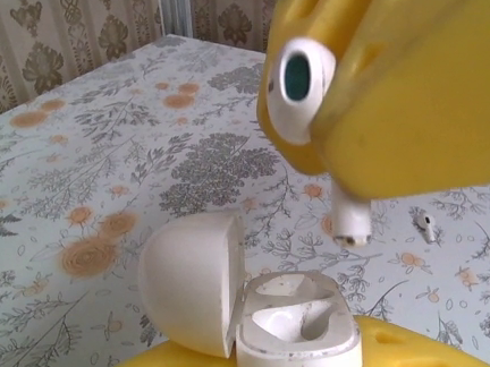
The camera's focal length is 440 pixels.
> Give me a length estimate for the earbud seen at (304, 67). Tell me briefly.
Maybe 15 millimetres.
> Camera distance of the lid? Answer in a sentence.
Its depth is about 64 millimetres.
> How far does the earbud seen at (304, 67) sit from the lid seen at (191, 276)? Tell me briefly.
About 34 millimetres.
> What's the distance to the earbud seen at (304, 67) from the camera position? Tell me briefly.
About 61 millimetres from the camera.
